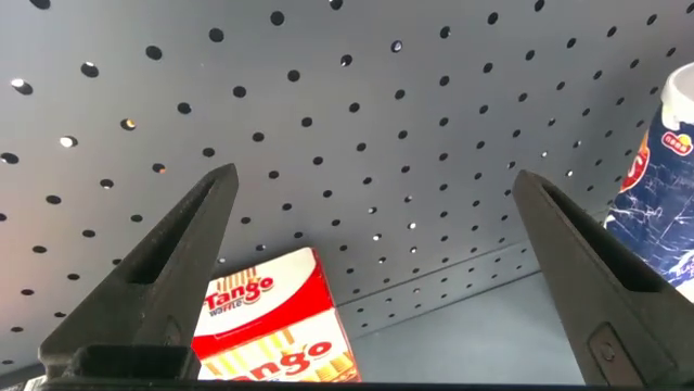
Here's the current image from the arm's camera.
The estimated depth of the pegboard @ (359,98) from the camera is 18 cm.
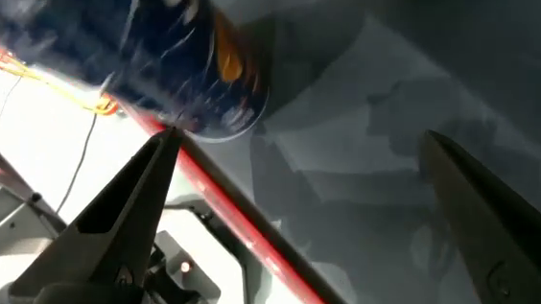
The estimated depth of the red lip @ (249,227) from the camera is 20 cm.
